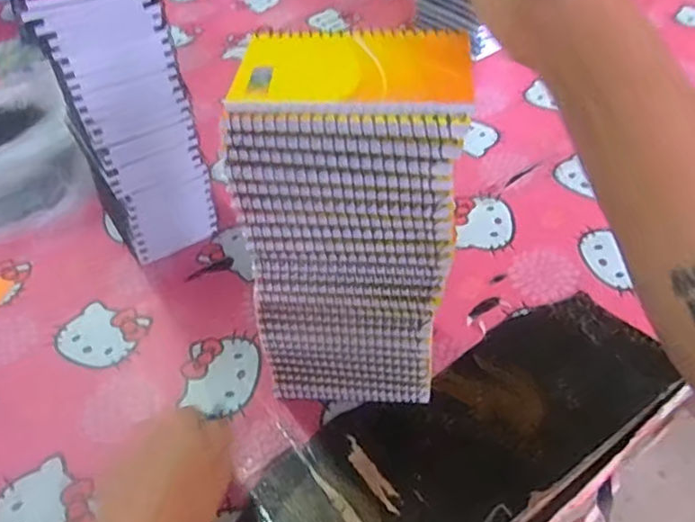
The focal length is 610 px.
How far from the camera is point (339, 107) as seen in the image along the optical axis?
31.8 centimetres

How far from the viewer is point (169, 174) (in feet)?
1.901

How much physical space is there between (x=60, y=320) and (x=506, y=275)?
1.455 ft

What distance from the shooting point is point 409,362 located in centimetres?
47.1

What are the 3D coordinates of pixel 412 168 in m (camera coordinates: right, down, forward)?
(0.033, -0.049, 0.326)

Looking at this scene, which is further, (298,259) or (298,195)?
(298,259)

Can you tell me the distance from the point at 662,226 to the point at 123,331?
468mm

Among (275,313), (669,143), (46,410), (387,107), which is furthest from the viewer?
(46,410)

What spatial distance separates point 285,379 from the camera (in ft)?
1.664

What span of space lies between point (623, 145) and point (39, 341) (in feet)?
1.733

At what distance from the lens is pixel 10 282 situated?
628 mm

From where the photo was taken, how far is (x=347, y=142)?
0.321 metres

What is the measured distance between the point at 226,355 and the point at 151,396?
0.075 metres

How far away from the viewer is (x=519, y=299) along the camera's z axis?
23.27 inches

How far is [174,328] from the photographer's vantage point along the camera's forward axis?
579mm

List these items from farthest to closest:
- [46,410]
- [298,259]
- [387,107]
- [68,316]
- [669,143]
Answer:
[68,316]
[46,410]
[298,259]
[387,107]
[669,143]

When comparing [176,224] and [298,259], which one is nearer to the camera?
[298,259]

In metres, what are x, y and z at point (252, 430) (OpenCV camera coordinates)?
(-0.080, 0.141, 0.503)

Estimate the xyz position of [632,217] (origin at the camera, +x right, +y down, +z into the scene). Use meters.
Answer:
(0.133, -0.020, 0.297)

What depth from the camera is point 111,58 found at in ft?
1.583

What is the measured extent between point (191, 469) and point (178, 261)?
307 millimetres

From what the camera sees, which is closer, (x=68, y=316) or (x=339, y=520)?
(x=339, y=520)

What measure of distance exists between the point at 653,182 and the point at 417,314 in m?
0.186
